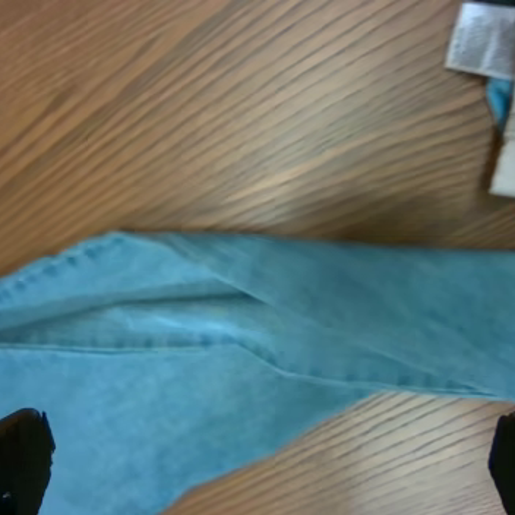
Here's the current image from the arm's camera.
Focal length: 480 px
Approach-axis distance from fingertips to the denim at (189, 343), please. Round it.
~0.23 metres.
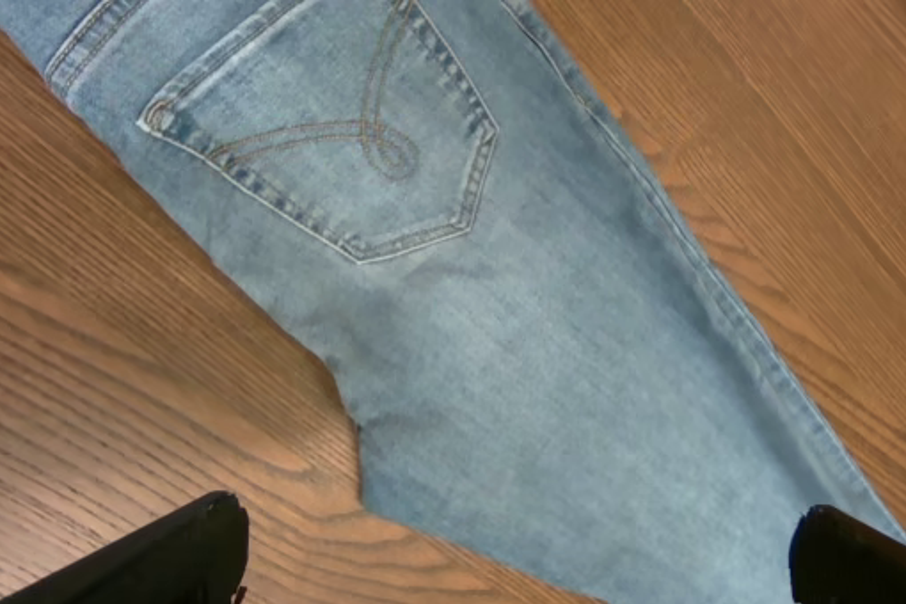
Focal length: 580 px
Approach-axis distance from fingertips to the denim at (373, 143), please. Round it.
~0.25 metres.
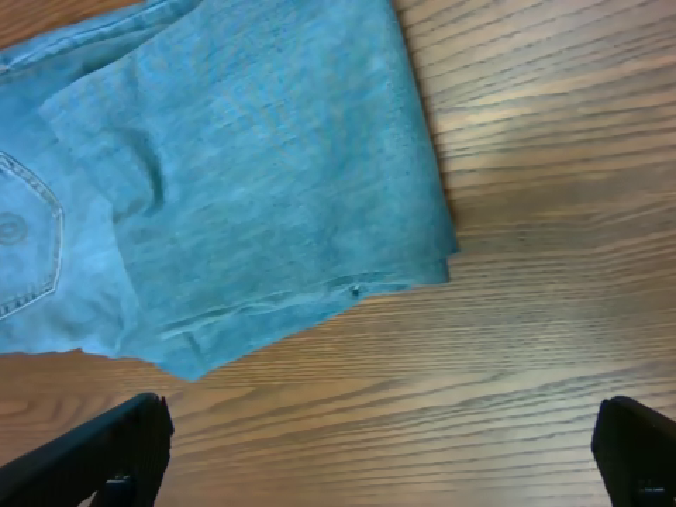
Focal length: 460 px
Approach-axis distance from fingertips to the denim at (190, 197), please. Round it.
~0.22 metres.
